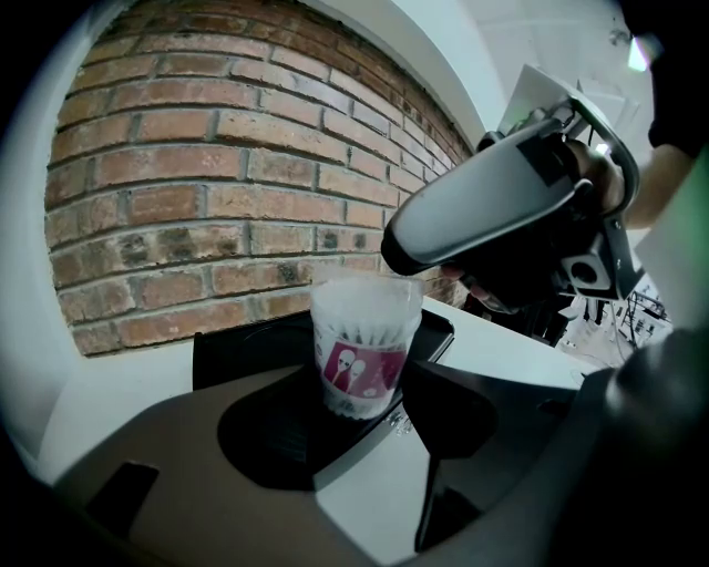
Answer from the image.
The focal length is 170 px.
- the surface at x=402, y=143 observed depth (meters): 0.367
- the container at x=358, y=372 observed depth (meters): 0.067
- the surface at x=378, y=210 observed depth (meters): 0.380
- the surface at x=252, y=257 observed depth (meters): 0.236
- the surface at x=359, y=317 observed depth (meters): 0.062
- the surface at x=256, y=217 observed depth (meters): 0.224
